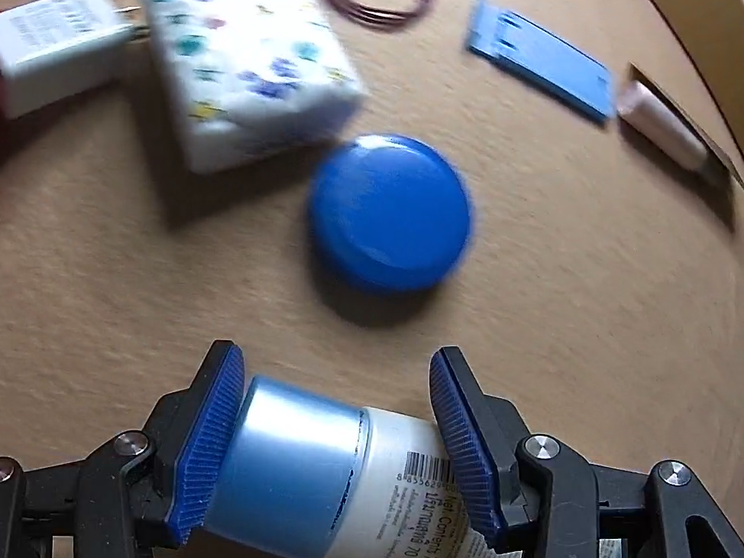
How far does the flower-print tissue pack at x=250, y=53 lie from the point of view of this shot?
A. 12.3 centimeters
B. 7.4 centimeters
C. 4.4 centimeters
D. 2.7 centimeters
A.
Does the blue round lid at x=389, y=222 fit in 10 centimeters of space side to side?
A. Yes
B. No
A.
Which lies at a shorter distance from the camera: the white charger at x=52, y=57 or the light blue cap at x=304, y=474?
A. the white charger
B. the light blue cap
B.
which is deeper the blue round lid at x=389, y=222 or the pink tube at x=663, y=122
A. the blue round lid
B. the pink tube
B.
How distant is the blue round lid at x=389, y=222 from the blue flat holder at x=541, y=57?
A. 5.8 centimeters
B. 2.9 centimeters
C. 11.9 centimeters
C.
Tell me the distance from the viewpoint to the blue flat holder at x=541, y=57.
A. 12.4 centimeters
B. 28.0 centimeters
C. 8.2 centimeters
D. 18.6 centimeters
D.
